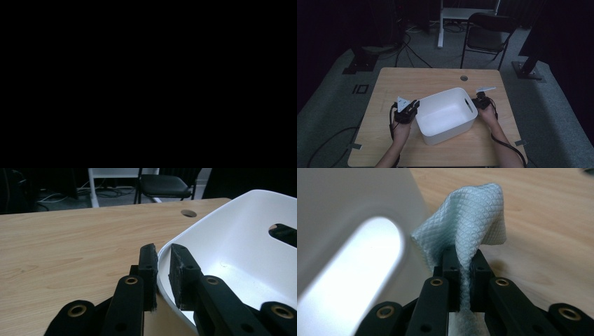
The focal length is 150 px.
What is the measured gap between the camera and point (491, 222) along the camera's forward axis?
93 millimetres

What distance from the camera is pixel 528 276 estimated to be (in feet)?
0.445

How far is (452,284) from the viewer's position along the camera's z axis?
0.080 metres

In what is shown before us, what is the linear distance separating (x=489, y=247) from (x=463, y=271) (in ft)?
0.281

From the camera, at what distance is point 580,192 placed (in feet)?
0.548

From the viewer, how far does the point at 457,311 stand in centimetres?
8.4

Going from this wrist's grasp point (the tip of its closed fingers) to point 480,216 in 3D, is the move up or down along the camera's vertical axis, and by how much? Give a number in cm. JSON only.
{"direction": "up", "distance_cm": 2.7}

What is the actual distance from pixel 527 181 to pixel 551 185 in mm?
30

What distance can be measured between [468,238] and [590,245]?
0.123 m

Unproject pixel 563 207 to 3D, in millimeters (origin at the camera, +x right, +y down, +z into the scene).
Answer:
(128, -48, 163)

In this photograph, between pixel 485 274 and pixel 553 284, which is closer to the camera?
pixel 485 274

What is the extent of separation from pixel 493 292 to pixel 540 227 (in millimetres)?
127

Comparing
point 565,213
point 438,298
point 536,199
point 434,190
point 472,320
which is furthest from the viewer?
point 434,190

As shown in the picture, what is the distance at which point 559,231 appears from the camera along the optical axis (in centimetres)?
15.0

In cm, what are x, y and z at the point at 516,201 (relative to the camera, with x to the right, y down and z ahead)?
(8.9, -6.2, 18.8)

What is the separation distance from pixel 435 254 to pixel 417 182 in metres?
0.231

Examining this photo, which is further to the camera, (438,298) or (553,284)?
(553,284)

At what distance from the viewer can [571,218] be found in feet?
0.503

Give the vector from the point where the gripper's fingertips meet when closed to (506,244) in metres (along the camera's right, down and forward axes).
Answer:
(0.055, -0.014, 0.048)

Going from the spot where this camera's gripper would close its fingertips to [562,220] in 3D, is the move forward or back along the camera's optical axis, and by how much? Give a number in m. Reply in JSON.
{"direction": "forward", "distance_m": 0.043}

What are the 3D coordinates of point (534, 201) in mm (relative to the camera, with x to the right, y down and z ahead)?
(106, -60, 180)

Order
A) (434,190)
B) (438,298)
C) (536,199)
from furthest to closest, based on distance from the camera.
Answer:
(434,190), (536,199), (438,298)

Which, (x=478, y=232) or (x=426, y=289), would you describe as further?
(x=478, y=232)

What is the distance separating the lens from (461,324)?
0.085m

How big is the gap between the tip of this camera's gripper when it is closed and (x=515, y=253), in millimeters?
73

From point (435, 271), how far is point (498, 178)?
19.6 centimetres

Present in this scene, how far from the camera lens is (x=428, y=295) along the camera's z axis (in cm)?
6.4
